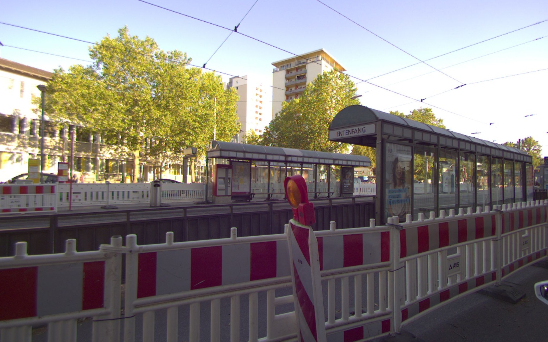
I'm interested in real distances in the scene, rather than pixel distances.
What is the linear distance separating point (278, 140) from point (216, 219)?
45716 mm

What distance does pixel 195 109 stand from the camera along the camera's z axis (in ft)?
121

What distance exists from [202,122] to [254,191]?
64.1 feet

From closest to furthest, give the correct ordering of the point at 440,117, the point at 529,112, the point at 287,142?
the point at 529,112 → the point at 287,142 → the point at 440,117

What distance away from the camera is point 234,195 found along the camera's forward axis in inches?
618

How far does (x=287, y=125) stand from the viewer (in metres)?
53.9

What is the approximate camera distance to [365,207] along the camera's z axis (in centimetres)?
615

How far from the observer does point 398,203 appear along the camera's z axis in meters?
6.84

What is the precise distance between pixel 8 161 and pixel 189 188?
2858 cm

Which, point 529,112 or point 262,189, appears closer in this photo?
point 262,189

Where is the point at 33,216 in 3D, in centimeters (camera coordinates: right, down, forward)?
(-253, 44, 293)

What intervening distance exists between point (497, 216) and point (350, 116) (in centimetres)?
399

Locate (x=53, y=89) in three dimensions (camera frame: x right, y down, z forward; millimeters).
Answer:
(-20965, -7568, 26489)

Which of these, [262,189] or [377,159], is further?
[262,189]

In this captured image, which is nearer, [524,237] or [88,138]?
[524,237]

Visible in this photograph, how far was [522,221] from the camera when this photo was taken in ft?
14.2

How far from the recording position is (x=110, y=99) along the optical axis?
89.9ft

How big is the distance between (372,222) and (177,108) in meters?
33.6

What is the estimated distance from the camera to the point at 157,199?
13502mm

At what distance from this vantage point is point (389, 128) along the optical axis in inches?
260

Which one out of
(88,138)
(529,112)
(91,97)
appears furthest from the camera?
(88,138)

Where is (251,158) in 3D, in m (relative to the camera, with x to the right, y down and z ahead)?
(-1.41, -0.83, 16.05)

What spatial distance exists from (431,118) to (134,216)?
74668mm
